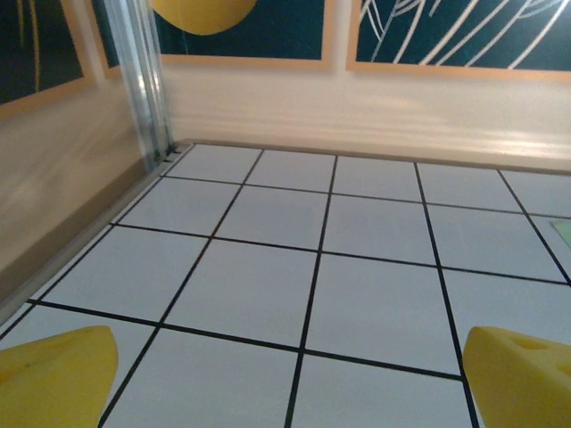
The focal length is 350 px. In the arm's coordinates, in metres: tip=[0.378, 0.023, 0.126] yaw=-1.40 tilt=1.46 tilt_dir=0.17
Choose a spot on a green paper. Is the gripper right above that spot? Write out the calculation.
Green paper: pixel (562, 226)
Spot straight below the gripper: below the image
Error right in the image ≈ 0.266 m
Error up in the image ≈ 0.221 m
Image right, in the arm's axes = (cos(yaw), sin(yaw)) = (cos(-1.40), sin(-1.40)) = (0.170, -0.985)
Image up, in the arm's axes = (-sin(yaw), cos(yaw)) = (0.985, 0.170)
Move = error right × image right + error up × image up = 0.266 × (0.170, -0.985) + 0.221 × (0.985, 0.170) = (0.263, -0.224) m
Goal = tip + move = (0.378, 0.023) + (0.263, -0.224) = (0.641, -0.201) m
Length of the move = √(0.263² + (-0.224)²) = 0.345 m
Lined up (within 0.02 m)? 0.345 ≥ 0.02, so no
